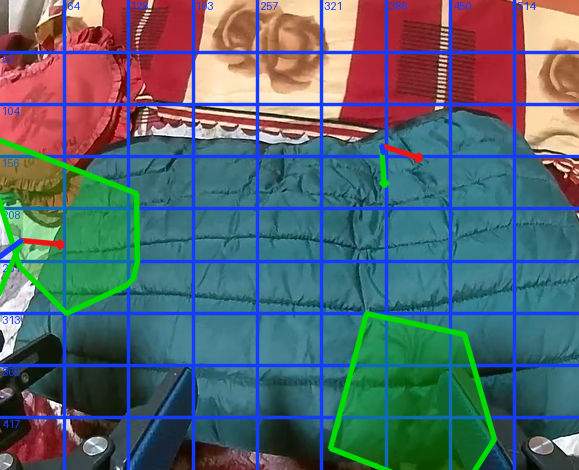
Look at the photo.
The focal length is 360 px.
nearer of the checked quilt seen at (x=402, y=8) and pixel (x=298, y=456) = pixel (x=298, y=456)
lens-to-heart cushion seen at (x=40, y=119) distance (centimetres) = 54
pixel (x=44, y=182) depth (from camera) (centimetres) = 56
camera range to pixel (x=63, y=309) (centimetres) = 24
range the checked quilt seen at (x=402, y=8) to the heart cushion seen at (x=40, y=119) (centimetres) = 66
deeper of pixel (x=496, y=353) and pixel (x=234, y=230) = pixel (x=234, y=230)
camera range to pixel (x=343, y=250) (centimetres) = 22
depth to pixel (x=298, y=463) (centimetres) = 20
